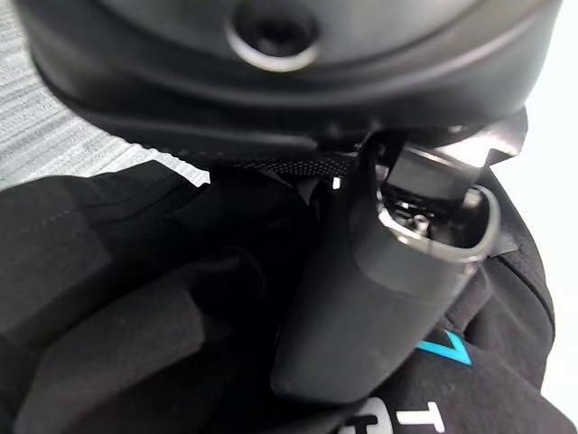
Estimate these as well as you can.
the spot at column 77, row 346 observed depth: 7.5 cm
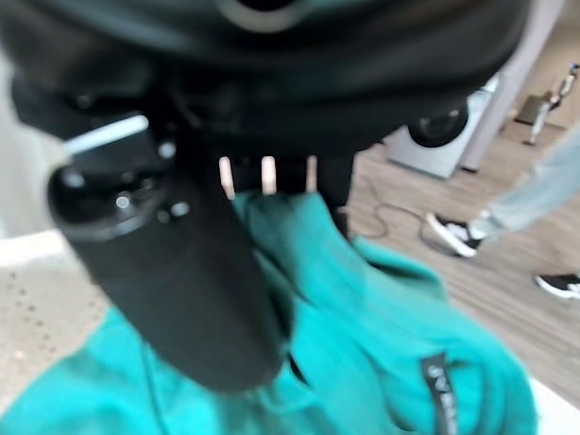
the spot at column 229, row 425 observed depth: 8.5 cm
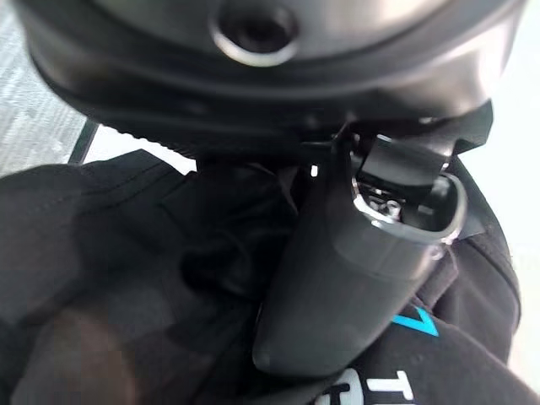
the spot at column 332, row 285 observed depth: 6.2 cm
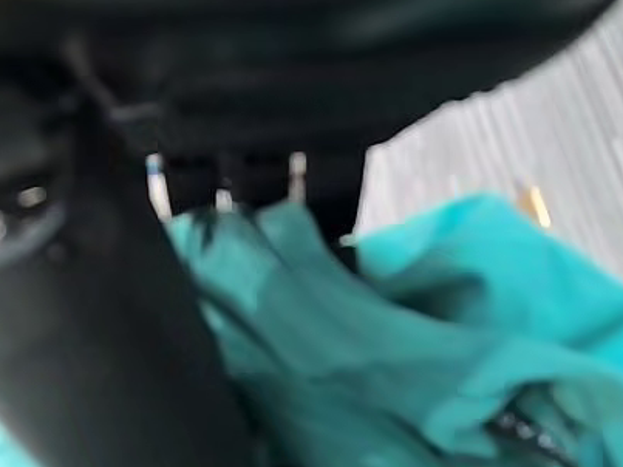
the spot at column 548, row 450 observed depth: 10.2 cm
